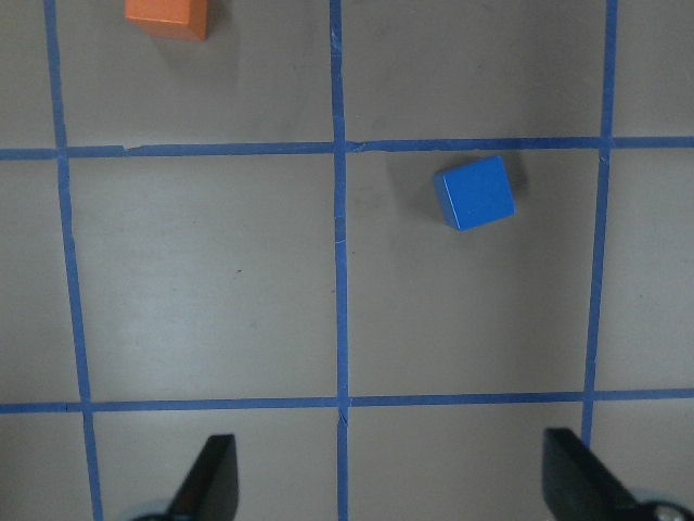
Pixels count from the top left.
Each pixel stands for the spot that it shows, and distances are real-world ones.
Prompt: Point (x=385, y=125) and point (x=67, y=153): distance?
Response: ~28.3 cm

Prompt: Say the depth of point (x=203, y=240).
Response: ~46.0 cm

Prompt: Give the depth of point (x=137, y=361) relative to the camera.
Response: ~47.7 cm

